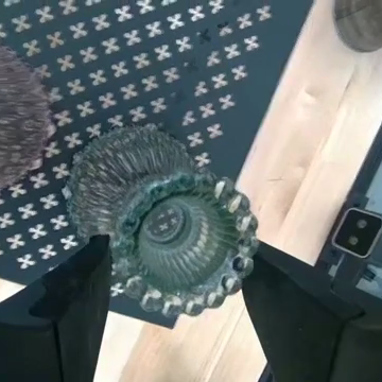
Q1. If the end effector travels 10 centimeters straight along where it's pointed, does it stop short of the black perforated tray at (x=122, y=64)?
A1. nope

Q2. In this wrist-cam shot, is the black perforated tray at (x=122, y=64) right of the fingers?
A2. nope

